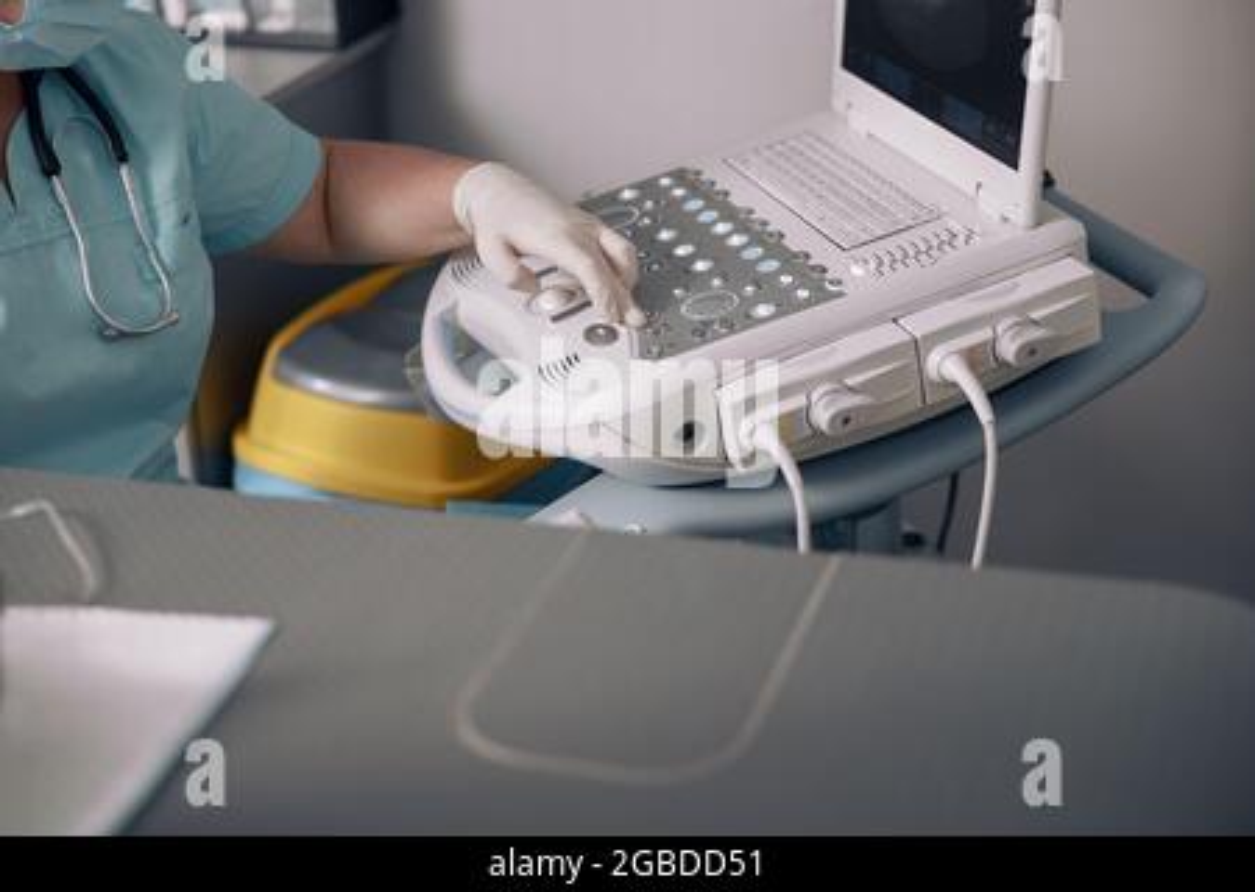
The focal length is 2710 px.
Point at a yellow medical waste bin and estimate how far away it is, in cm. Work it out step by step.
Location: (361, 411)
Edges: (271, 344), (489, 500)
Apparent size = √((489 − 271)² + (500 − 344)²) = 268 px
Actual size ≈ 31.6 cm
Distance = focal length × actual size / apparent size = 2710 × 31.6 / 268 = 319.5 cm
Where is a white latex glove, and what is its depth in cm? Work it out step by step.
Location: (545, 238)
Edges: (455, 188), (642, 313)
Apparent size = √((642 − 455)² + (313 − 188)²) = 225 px
Actual size ≈ 20.3 cm
Distance = focal length × actual size / apparent size = 2710 × 20.3 / 225 = 244.5 cm
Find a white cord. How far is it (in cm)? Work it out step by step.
Location: (991, 444)
Edges: (960, 355), (983, 567)
Apparent size = √((983 − 960)² + (567 − 355)²) = 213 px
Actual size ≈ 18.0 cm
Distance = focal length × actual size / apparent size = 2710 × 18.0 / 213 = 229.0 cm
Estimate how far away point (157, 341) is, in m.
2.49
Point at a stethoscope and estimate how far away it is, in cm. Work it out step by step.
Location: (71, 213)
Edges: (46, 71), (149, 333)
Apparent size = √((149 − 46)² + (333 − 71)²) = 282 px
Actual size ≈ 25.3 cm
Distance = focal length × actual size / apparent size = 2710 × 25.3 / 282 = 243.1 cm
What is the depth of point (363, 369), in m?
3.19
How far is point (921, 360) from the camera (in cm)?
230.0
